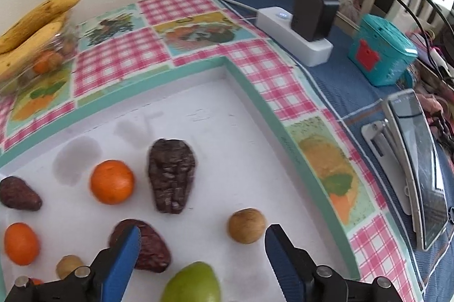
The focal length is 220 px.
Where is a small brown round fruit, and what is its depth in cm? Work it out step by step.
Pixel: (246, 226)
Endpoints: (232, 239), (261, 211)
Apparent size = √((261 − 232)² + (239 − 211)²) = 40 px
True size ≈ 2.8 cm
Distance = focal length × true size ÷ apparent size = 220 × 2.8 ÷ 40 = 15.4 cm
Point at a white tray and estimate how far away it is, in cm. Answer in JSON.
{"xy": [238, 139], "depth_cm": 19.3}
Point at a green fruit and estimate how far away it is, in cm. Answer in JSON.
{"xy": [191, 300], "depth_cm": 11.4}
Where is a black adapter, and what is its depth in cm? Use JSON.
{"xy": [296, 27], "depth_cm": 22.2}
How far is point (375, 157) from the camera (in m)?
0.185
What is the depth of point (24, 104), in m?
0.232
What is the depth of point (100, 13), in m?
0.327
